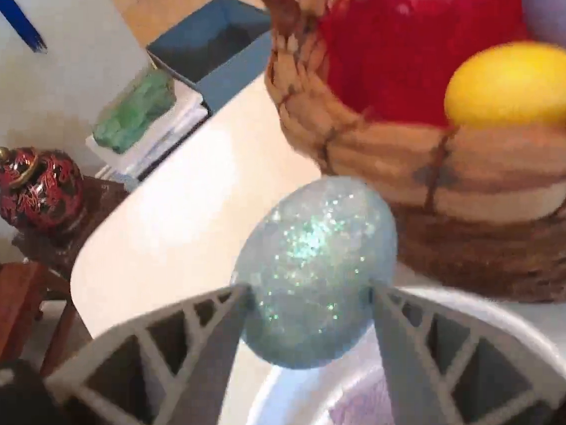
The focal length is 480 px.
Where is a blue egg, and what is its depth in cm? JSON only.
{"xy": [312, 257], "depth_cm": 12.0}
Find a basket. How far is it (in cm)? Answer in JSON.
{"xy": [530, 212], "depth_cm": 15.2}
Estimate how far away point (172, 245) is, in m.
0.341
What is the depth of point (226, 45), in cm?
171.3
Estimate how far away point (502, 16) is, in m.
0.259
